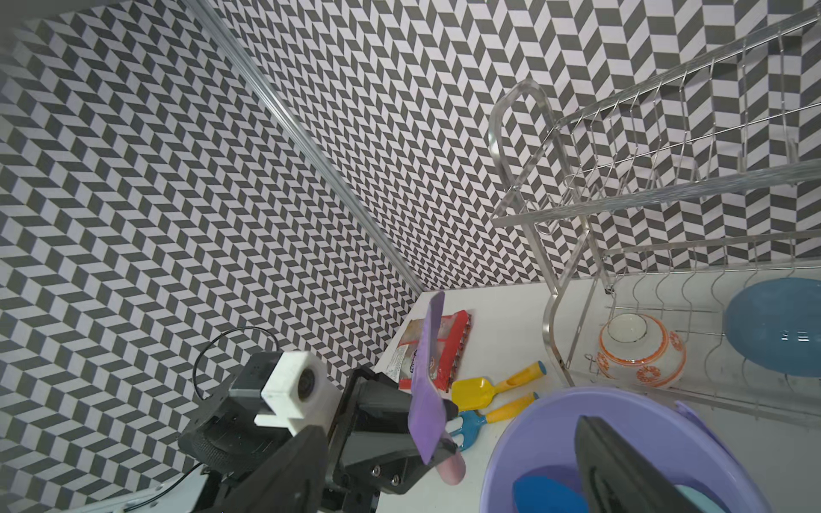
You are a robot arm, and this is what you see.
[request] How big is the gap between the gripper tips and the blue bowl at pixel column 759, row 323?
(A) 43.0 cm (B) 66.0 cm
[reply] A
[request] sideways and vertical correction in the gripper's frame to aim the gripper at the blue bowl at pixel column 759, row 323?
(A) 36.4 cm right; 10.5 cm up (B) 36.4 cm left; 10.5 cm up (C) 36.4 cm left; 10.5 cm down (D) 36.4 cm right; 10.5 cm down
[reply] D
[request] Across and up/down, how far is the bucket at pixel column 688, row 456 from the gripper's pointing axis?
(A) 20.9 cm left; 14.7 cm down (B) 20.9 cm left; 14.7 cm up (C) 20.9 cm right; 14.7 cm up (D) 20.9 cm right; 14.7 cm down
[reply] D
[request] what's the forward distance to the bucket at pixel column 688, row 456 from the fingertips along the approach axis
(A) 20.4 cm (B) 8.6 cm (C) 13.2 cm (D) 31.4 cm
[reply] B
